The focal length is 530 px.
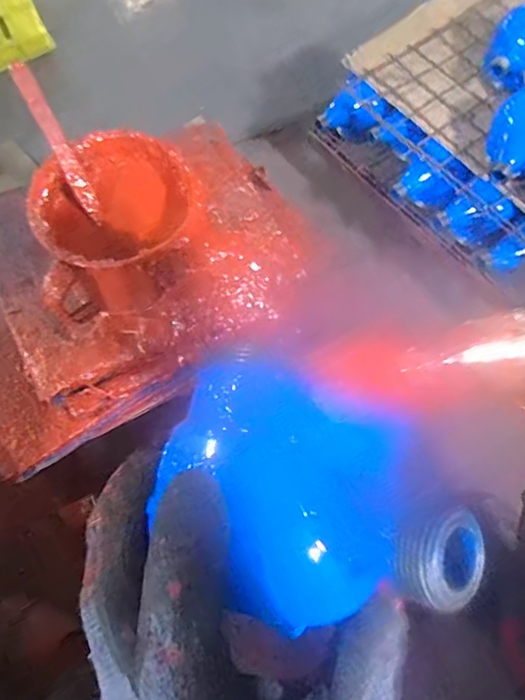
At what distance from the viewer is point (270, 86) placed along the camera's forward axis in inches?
40.61

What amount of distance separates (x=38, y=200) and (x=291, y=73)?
0.767 meters

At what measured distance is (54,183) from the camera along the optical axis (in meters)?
0.443

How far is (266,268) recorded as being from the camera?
0.481m

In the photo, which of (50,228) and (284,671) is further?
(50,228)

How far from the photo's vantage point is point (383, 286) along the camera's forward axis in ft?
2.901

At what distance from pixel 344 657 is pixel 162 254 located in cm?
31.8

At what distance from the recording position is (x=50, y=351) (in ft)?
1.550

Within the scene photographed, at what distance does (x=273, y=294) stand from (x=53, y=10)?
119.0 centimetres

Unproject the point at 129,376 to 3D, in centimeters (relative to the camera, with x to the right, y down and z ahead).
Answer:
(-12.2, 2.4, 48.3)

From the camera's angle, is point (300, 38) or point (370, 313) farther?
point (300, 38)

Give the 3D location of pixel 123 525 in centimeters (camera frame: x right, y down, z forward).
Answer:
(-4.6, 5.7, 17.3)

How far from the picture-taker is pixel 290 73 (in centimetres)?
102.7

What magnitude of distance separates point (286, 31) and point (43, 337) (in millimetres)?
828

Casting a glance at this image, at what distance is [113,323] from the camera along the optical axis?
48.0 centimetres

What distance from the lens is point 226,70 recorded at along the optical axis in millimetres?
1005

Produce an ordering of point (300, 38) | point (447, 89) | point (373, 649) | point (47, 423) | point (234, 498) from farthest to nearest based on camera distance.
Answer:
1. point (300, 38)
2. point (447, 89)
3. point (47, 423)
4. point (373, 649)
5. point (234, 498)

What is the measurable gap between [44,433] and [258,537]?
1.261ft

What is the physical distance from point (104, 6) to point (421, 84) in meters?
0.709

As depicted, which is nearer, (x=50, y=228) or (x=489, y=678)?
(x=50, y=228)

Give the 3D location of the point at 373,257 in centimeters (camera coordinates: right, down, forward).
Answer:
(18.5, -15.4, 87.4)

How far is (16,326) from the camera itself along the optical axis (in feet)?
1.570

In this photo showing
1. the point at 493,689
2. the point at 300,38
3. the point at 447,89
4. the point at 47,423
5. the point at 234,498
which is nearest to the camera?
the point at 234,498
